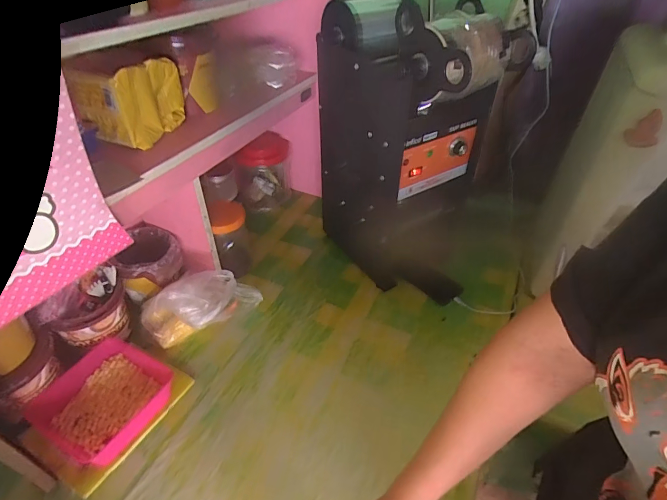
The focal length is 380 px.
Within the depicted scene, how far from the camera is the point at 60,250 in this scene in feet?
1.426

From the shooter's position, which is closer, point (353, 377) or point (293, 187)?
point (353, 377)

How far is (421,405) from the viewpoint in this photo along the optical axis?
24.83 inches

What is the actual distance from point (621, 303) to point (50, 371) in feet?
2.468

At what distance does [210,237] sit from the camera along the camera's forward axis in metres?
0.746

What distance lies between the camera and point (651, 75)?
1.694ft

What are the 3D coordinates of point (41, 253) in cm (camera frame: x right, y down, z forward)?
(-32.5, 0.4, 41.8)

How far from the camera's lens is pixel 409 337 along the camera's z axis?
72.5 cm

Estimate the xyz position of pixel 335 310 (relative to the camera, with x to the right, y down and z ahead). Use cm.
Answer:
(0.3, 12.5, 78.1)

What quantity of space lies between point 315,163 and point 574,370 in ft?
2.771

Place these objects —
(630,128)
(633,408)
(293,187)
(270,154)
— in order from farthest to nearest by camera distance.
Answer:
(293,187), (270,154), (630,128), (633,408)

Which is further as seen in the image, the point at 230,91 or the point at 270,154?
the point at 270,154

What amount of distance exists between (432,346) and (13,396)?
2.226 feet

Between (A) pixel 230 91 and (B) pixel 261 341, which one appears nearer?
(B) pixel 261 341

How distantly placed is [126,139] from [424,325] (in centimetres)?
61.9

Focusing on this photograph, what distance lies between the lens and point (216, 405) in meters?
0.622

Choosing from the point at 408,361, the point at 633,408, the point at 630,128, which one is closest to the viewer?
the point at 633,408

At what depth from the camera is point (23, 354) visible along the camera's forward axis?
55.4cm

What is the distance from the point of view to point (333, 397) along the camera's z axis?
0.643 meters

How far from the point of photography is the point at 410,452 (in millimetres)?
578

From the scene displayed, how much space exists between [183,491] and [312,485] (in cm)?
18.3

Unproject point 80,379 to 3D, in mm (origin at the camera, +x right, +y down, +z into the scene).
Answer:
(-426, 217, 632)

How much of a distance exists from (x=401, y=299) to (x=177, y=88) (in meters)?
0.580
